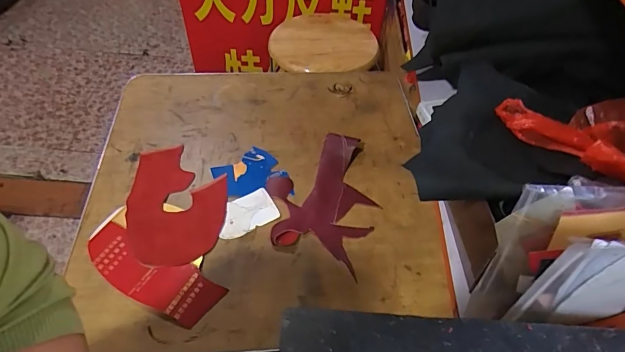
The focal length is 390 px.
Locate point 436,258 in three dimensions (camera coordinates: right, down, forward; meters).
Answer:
(0.197, 0.131, 0.630)

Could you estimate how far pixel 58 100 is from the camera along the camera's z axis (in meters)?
1.630

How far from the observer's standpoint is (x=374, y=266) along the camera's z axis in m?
0.612

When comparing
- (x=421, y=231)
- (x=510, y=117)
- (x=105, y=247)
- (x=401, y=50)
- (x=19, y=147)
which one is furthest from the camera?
(x=19, y=147)

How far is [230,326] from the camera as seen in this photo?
53.6 centimetres

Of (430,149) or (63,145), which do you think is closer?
(430,149)

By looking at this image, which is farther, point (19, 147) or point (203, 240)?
point (19, 147)

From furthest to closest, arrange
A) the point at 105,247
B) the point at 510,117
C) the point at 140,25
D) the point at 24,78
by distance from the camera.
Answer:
the point at 140,25 → the point at 24,78 → the point at 105,247 → the point at 510,117

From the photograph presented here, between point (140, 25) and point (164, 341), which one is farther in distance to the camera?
point (140, 25)

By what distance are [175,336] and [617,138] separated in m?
0.587

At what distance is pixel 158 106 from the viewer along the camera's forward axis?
800 millimetres

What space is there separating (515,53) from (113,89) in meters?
1.569

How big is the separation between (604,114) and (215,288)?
0.547m

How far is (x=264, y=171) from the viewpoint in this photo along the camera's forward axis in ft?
2.354

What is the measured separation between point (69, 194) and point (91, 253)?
2.912 feet

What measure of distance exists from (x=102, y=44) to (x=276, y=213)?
1.714 m

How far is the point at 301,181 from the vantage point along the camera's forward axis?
0.707 metres

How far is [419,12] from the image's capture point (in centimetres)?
87.8

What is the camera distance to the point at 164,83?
2.823 ft

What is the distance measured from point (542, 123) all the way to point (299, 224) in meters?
0.371

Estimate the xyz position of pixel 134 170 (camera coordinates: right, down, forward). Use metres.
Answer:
(-0.317, -0.011, 0.704)

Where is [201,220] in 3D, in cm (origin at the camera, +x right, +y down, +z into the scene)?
(-18.0, 7.2, 64.1)

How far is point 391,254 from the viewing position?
0.629 m
